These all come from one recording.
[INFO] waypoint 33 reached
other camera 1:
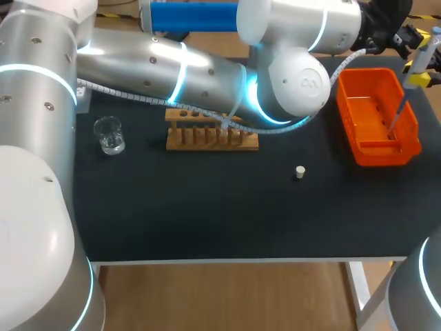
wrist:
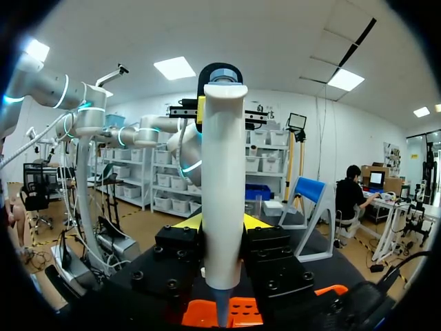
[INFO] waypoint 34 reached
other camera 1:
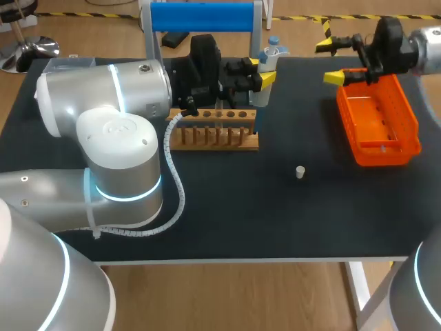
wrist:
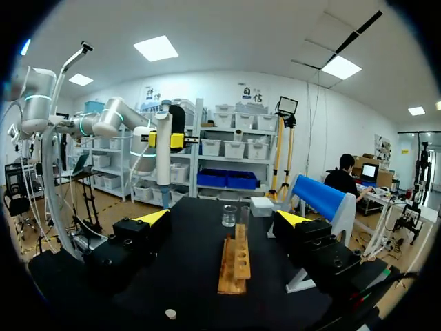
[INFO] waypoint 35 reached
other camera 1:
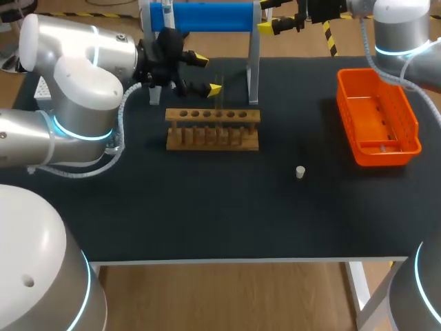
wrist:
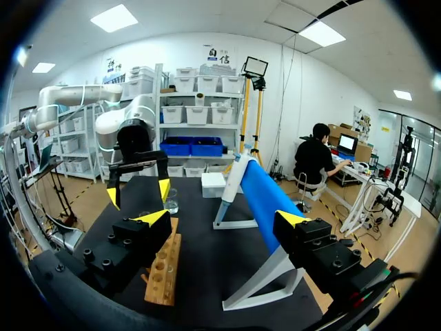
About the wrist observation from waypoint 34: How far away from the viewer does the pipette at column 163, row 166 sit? 0.7ft
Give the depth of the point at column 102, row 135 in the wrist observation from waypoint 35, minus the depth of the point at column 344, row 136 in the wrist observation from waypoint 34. -6.7ft
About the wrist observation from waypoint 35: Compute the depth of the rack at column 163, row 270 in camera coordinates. 0.7ft
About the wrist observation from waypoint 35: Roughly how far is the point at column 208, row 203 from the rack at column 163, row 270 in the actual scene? 1.3ft
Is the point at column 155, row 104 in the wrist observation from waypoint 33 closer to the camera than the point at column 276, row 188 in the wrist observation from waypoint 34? no
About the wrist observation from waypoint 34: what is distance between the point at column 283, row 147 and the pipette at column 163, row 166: 8.3ft
